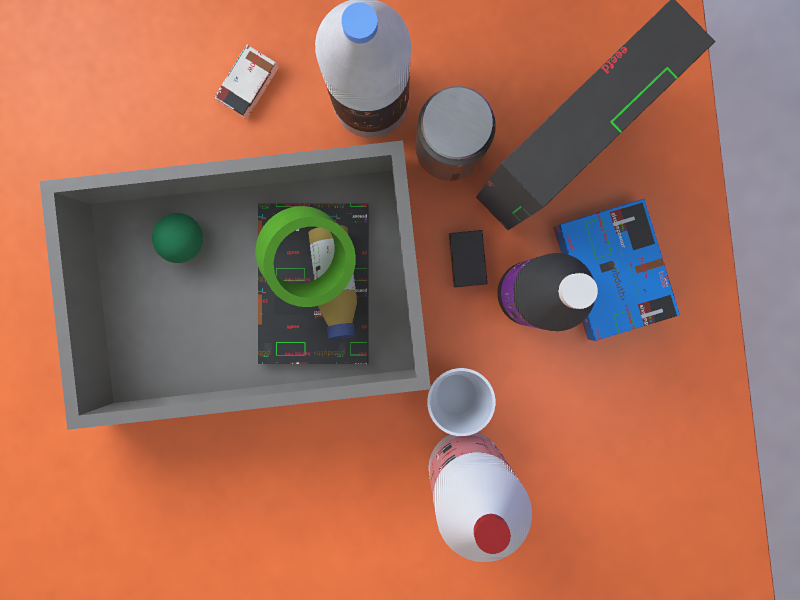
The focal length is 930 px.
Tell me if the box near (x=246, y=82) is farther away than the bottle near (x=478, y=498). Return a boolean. True
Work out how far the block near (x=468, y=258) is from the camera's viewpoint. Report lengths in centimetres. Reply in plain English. The block near (x=468, y=258) appears at a camera distance of 106.1 cm.
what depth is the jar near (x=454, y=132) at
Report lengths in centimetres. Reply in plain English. From the viewpoint of this photo, the jar near (x=454, y=132) is 93.1 cm away.
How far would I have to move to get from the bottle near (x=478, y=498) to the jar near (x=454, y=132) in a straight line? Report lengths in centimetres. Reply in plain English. The estimated distance from the jar near (x=454, y=132) to the bottle near (x=478, y=498) is 36.2 cm.
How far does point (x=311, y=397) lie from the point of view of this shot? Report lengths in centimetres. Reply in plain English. The depth of point (x=311, y=397) is 96.2 cm.
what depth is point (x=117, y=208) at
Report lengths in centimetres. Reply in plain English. Along the camera's viewing axis, point (x=117, y=208) is 107.9 cm out.
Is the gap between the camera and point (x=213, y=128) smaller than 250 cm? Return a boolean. True
